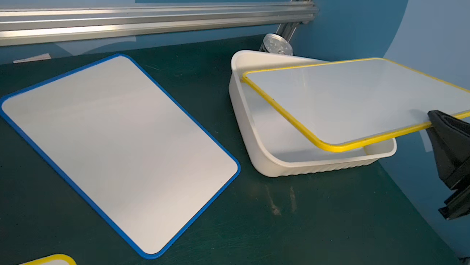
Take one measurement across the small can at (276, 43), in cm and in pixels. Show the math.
Physical size ≈ 6.8 cm
Edge pixels: (262, 41), (291, 46)
Apparent size = √((291 − 262)² + (46 − 41)²) = 29 px
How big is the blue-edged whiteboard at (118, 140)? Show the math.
Physical size ≈ 29.2 cm
Edge pixels: (55, 78), (197, 216)
Apparent size = √((197 − 55)² + (216 − 78)²) = 198 px
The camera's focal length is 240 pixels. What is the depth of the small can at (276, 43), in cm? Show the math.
Depth = focal length × physical size ÷ apparent size = 240 × 6.8 ÷ 29 = 56.3 cm
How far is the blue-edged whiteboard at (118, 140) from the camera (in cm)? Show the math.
Depth = focal length × physical size ÷ apparent size = 240 × 29.2 ÷ 198 = 35.4 cm
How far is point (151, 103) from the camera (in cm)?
41.2
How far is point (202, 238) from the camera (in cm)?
35.0
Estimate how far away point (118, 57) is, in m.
0.43
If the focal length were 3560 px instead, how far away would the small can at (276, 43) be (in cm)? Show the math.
Depth = focal length × physical size ÷ apparent size = 3560 × 6.8 ÷ 29 = 834.8 cm
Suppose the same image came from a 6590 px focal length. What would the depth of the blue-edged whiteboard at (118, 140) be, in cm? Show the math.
Depth = focal length × physical size ÷ apparent size = 6590 × 29.2 ÷ 198 = 971.9 cm
